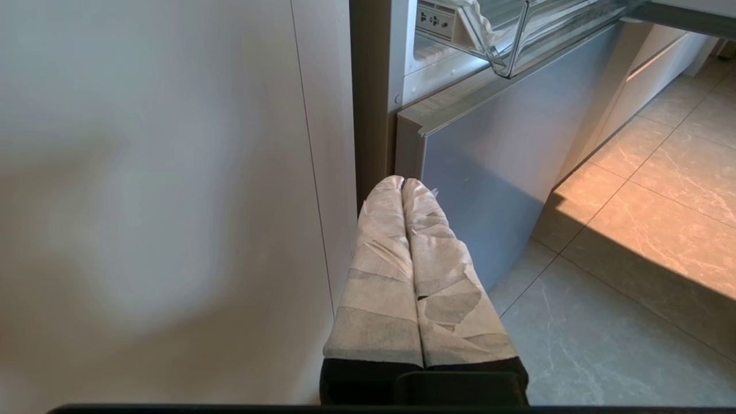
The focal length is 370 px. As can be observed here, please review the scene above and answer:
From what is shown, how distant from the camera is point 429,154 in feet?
1.51

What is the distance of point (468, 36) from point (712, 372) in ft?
3.95

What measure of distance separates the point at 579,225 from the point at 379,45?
1255 mm

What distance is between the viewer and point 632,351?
105.8 centimetres

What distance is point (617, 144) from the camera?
5.595ft

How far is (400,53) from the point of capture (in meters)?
0.43

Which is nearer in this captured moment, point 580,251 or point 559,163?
point 559,163

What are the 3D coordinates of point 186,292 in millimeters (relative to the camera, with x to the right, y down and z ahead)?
(-196, 91, 412)

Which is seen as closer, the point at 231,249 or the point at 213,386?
the point at 231,249

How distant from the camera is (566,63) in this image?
622mm

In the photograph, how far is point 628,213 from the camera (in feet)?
4.66

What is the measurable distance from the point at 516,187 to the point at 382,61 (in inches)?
18.79

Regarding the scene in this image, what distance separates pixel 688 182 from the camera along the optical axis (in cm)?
153.7

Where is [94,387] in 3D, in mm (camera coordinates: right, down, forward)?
(-283, 187, 391)

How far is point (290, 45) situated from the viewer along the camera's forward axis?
343mm

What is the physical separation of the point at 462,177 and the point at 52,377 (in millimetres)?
525

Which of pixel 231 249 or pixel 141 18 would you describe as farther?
pixel 231 249

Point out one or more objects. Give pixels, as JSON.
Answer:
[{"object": "fridge drawer", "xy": [508, 51]}]
